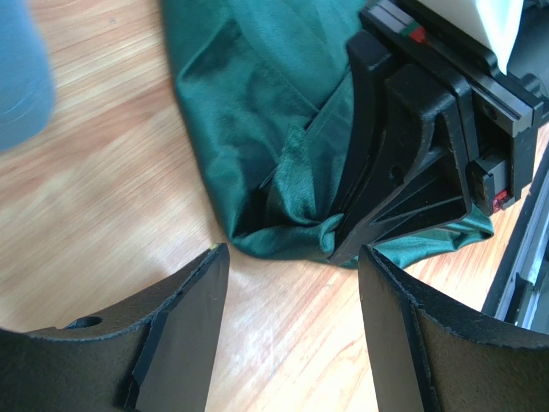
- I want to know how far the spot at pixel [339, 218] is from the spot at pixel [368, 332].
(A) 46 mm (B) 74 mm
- (B) 74 mm
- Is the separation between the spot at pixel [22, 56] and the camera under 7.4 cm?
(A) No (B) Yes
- (A) No
